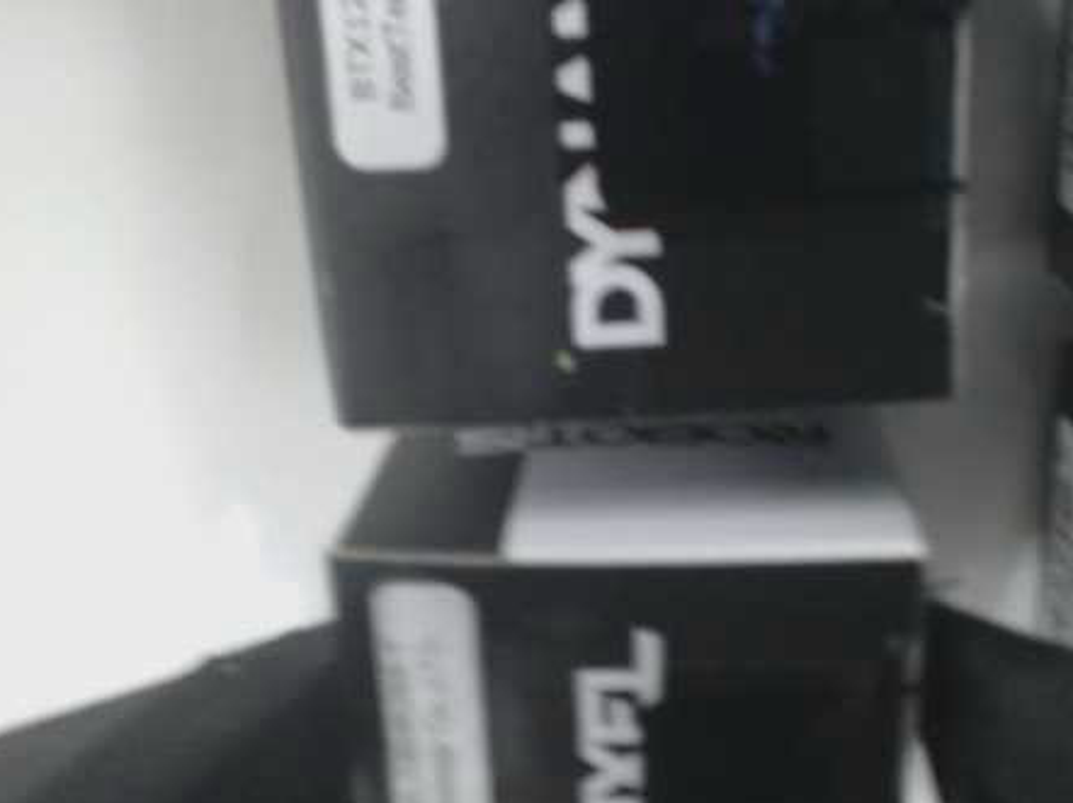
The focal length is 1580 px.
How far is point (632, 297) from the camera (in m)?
0.113
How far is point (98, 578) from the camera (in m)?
0.187
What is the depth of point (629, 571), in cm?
12.0
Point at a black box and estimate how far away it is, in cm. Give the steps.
Position in the image: (634, 653)
Edge pixels: (368, 765), (900, 756)
Size in pixels = sqrt((900 - 368)^2 + (765 - 756)^2) = 532 px
Physical size: about 4.3 cm
Depth = focal length * physical size / size in pixels = 1580 * 4.3 / 532 = 12.8 cm
